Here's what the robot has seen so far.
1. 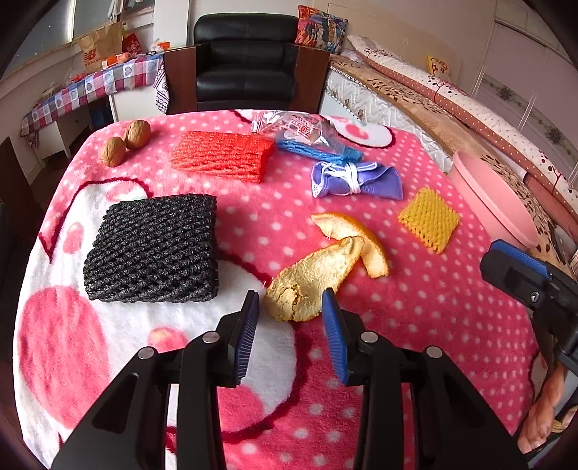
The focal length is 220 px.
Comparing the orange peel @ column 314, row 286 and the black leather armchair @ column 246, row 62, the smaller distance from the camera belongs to the orange peel.
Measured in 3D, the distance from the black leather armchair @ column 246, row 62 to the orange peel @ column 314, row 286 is 1642 mm.
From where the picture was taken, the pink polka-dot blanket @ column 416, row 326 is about 131 mm away.
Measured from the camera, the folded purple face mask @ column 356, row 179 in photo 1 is 189 mm away.
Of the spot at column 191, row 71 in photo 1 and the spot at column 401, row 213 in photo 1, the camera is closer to the spot at column 401, row 213 in photo 1.
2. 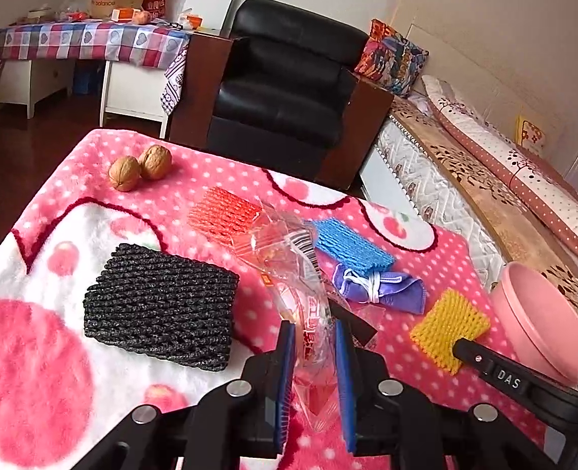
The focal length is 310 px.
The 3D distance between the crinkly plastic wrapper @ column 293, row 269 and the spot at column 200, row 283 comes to 91 mm.
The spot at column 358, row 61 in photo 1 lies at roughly 1085 mm from the camera.
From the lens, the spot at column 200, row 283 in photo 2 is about 202 mm away.
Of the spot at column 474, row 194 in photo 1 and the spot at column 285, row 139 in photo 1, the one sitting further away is the spot at column 474, row 194 in photo 1.
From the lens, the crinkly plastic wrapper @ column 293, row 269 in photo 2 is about 137 mm away.
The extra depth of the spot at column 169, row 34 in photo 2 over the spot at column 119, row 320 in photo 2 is 895 mm.
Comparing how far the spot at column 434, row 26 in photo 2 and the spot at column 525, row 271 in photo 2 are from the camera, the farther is the spot at column 434, row 26 in photo 2.
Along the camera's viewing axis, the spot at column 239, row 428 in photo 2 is 65 mm out.
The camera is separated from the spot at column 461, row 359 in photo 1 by 113 mm.
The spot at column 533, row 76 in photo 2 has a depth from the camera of 1606 mm.
